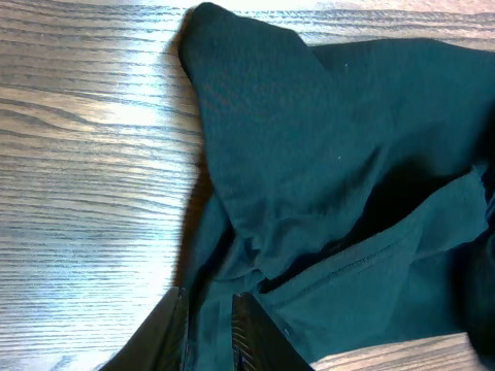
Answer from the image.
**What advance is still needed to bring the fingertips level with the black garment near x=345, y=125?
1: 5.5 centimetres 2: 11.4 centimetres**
2: 11.4 centimetres

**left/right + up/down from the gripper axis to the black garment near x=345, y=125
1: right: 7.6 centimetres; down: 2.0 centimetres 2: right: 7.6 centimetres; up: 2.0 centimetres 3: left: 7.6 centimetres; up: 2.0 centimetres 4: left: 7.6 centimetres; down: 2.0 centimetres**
2: right: 7.6 centimetres; up: 2.0 centimetres

